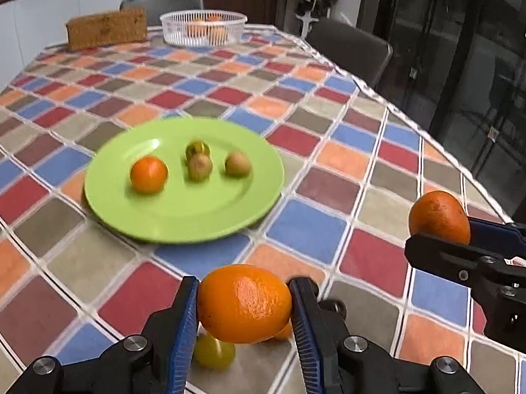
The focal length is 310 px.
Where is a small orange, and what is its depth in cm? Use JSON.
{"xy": [243, 304], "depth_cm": 10.0}
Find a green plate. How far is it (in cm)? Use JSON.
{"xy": [184, 212], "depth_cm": 30.6}
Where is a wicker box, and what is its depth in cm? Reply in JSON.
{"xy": [119, 27], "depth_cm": 77.5}
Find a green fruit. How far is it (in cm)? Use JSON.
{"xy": [215, 355], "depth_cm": 18.9}
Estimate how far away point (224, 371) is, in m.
0.199
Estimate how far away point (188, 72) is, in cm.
61.6
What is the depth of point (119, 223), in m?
0.268
